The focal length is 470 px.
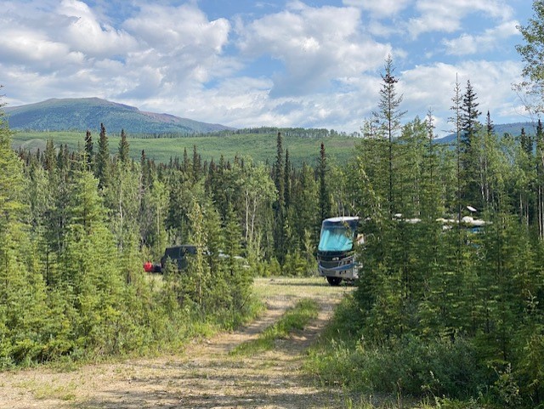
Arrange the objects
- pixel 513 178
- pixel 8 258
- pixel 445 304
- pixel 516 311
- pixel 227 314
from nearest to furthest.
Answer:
pixel 516 311 < pixel 445 304 < pixel 8 258 < pixel 227 314 < pixel 513 178

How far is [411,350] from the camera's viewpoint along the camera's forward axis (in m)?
8.48

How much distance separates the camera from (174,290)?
53.1ft

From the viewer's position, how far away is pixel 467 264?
11.0 meters

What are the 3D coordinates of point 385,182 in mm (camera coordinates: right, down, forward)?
(3196, -622, 13281)

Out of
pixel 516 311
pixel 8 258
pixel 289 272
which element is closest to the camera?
pixel 516 311

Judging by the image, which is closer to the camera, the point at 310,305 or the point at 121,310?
the point at 121,310

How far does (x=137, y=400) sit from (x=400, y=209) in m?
7.98

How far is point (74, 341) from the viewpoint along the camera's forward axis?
1171 cm

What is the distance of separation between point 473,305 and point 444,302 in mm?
1074

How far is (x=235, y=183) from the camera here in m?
70.4

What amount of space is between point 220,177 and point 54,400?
67.7 metres

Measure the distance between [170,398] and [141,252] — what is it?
8562 millimetres

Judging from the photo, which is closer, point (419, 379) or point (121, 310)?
point (419, 379)

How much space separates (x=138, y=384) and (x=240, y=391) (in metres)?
2.14

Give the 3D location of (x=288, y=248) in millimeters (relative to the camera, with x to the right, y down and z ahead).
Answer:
(1987, 5299, 56531)

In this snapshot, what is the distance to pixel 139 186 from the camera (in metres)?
78.6

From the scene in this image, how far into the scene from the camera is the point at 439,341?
9336 millimetres

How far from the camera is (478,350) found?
7.36 meters

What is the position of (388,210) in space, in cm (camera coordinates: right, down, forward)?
(316, 16, 1274)

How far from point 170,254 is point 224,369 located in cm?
2374

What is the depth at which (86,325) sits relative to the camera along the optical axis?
12.0m

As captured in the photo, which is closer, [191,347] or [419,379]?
[419,379]
